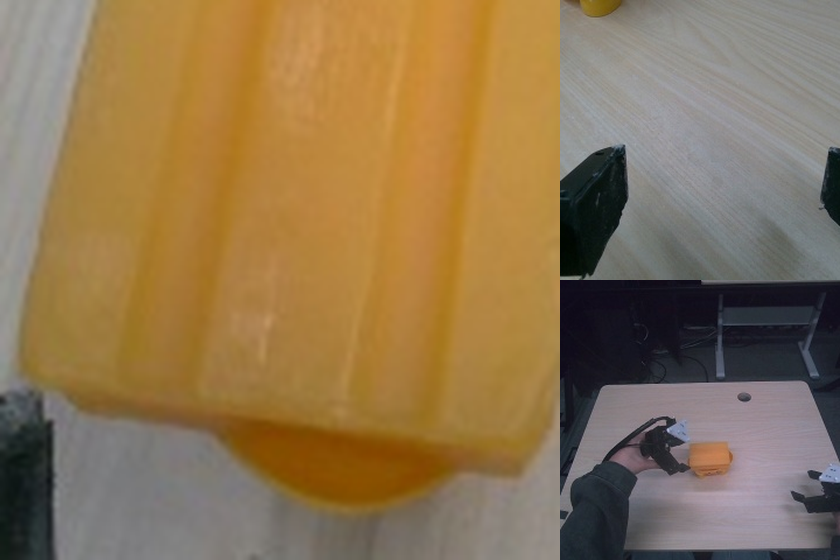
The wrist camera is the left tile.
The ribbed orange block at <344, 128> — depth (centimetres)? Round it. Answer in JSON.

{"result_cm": 14}

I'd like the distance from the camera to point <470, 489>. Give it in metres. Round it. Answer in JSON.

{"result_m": 0.21}

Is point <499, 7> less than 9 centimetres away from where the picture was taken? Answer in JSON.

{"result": false}

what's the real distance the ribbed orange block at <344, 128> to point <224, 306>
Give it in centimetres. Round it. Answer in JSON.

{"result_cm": 3}

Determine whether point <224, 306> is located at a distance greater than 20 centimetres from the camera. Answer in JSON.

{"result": false}

